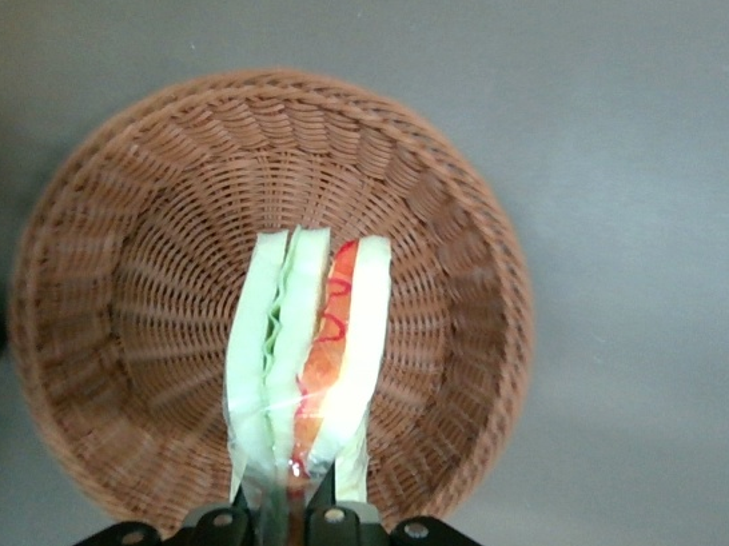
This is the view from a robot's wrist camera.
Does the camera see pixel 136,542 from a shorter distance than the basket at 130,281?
Yes
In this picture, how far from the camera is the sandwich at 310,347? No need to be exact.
15 centimeters
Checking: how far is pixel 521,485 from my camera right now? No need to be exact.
36 centimeters
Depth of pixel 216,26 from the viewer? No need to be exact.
31 centimeters
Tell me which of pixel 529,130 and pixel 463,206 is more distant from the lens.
Pixel 529,130
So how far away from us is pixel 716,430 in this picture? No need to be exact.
35 centimeters
